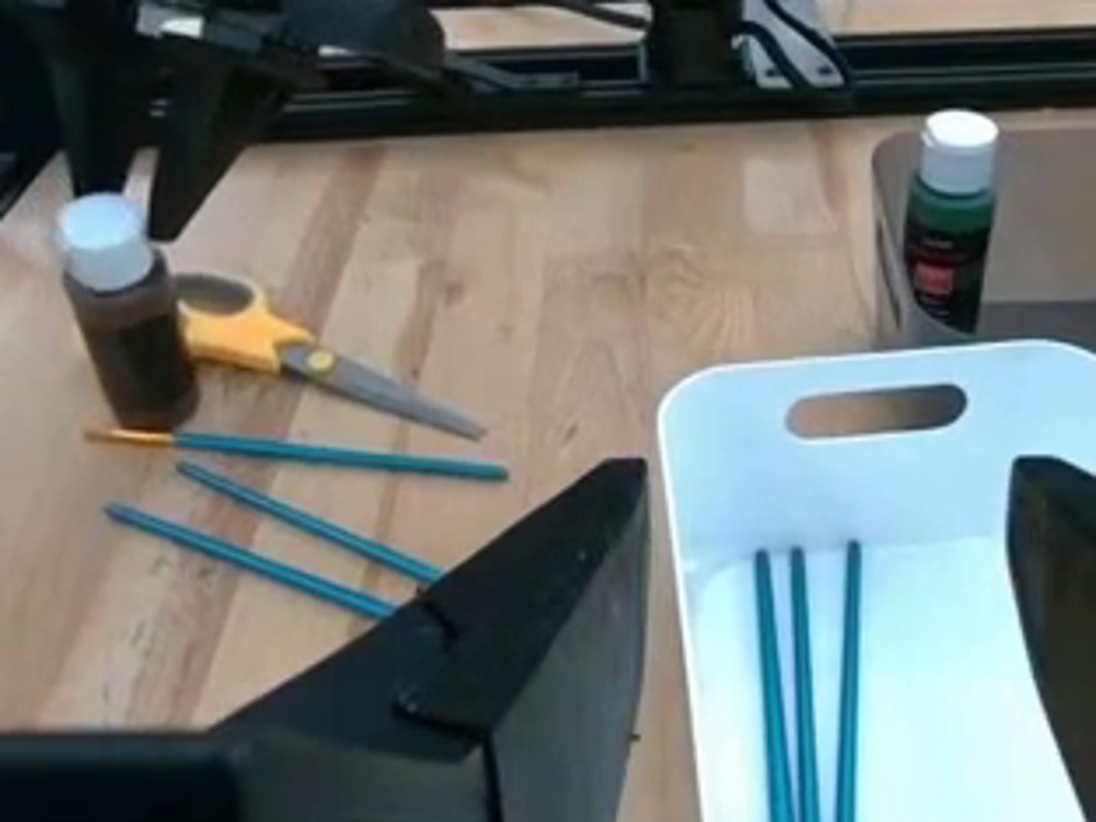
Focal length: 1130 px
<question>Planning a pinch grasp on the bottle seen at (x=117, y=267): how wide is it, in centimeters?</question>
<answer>3.4 cm.</answer>
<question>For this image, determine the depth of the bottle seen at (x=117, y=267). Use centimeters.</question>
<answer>39.2 cm.</answer>
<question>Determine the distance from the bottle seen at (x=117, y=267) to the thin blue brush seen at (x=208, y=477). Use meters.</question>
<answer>0.083 m.</answer>
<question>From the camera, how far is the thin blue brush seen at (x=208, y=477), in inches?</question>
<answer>16.3 in.</answer>
